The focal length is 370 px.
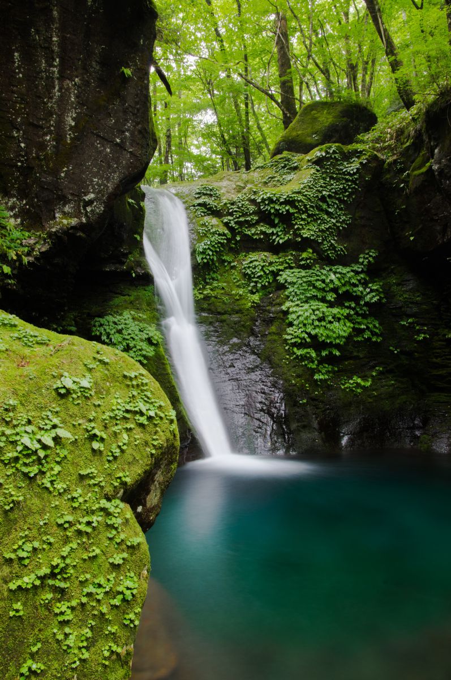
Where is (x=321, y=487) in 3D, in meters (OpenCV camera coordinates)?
(1.63, 2.50, 6.34)

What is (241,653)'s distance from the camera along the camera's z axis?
3.02 meters

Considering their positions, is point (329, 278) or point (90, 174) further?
point (329, 278)

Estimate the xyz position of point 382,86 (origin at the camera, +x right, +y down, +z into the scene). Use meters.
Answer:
(5.81, -9.36, 13.77)

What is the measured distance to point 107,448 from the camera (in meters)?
2.96

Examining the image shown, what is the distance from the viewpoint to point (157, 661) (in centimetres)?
286

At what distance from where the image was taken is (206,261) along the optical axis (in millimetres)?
9922

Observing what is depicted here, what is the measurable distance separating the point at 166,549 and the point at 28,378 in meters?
2.96

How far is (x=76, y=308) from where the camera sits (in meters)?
7.36

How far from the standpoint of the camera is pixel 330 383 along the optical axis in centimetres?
851

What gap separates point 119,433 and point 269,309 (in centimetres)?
672

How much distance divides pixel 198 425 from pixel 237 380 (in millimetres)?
1443

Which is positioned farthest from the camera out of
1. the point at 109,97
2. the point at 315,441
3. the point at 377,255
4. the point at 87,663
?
the point at 377,255

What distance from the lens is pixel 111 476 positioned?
9.31 ft

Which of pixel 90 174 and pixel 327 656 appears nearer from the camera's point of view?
pixel 327 656

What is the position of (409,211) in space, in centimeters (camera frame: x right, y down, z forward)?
(455, -316, 917)

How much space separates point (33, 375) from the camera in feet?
9.75

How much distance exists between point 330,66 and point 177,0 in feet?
30.3

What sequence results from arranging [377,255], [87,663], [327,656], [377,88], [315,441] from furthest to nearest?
[377,88] > [377,255] > [315,441] > [327,656] > [87,663]

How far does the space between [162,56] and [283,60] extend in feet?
21.6

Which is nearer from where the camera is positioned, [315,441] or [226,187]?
[315,441]

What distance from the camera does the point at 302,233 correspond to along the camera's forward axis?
964 cm

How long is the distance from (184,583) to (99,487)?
1.99 m
